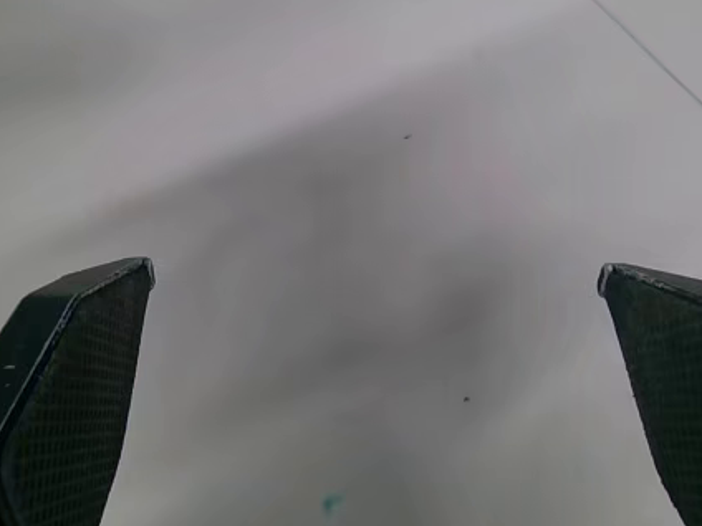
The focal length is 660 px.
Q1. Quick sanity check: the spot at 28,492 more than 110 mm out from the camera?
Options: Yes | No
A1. No

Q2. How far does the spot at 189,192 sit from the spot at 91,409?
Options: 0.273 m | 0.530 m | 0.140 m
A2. 0.140 m

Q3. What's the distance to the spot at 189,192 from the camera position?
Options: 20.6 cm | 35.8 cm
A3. 20.6 cm

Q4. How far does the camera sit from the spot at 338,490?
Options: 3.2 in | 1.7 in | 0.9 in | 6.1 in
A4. 6.1 in

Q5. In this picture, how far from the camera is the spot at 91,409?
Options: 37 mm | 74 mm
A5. 74 mm

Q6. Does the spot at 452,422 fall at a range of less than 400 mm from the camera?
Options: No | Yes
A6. Yes

